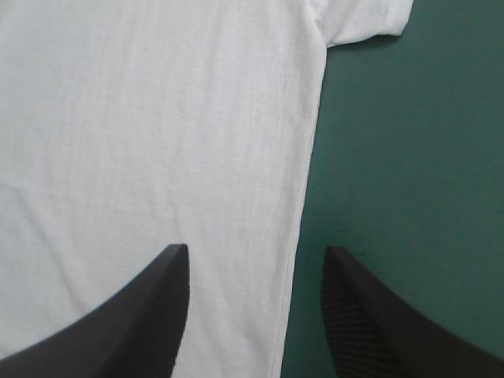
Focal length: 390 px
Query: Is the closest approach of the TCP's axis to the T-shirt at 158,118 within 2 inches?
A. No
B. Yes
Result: A. No
